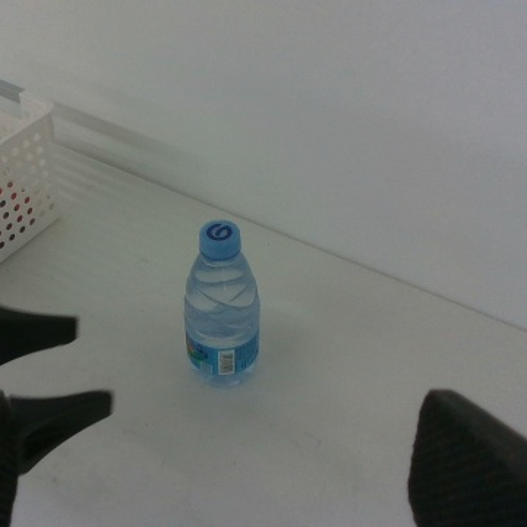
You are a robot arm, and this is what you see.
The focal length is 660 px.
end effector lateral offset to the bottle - 2.9 centimetres to the right.
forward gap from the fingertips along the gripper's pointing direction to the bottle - 37.9 centimetres.
